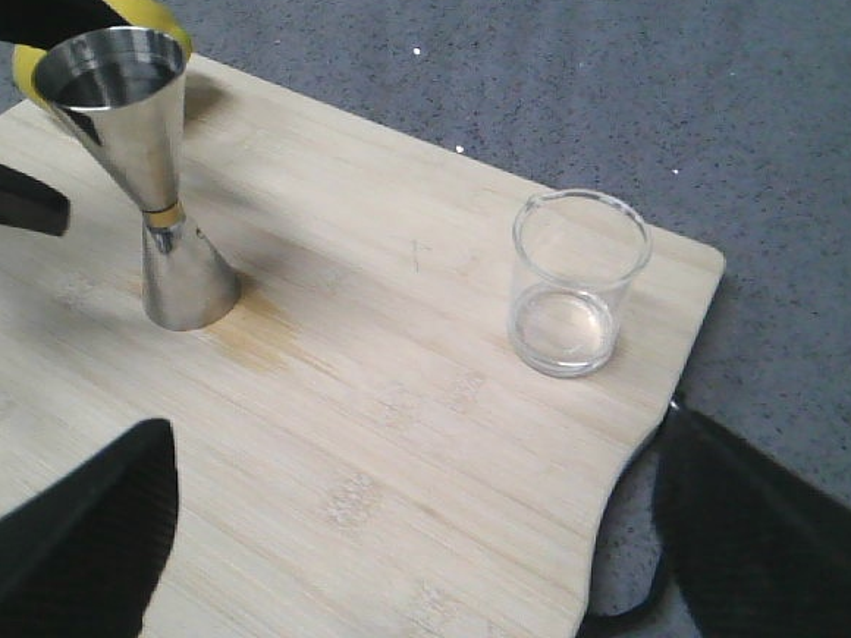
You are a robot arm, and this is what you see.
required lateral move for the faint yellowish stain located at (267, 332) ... Left
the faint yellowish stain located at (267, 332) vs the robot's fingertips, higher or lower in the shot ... Higher
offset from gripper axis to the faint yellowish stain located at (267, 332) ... Left by 6.5 cm; down by 6.0 cm
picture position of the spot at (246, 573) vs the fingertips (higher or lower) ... Lower
